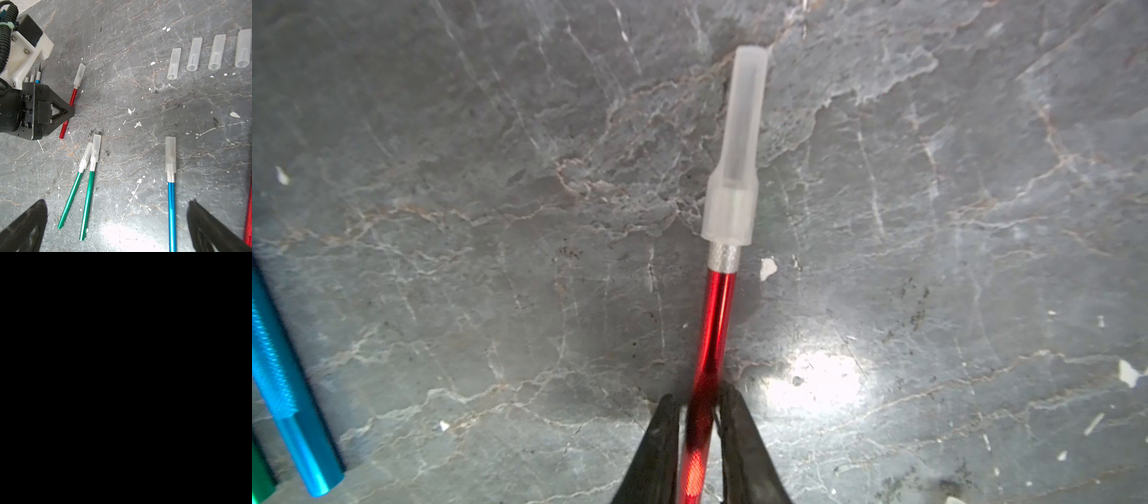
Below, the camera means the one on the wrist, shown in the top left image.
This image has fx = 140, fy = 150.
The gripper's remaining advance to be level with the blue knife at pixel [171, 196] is 5.0 cm.
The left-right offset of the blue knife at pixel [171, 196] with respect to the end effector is 6.1 cm to the right.
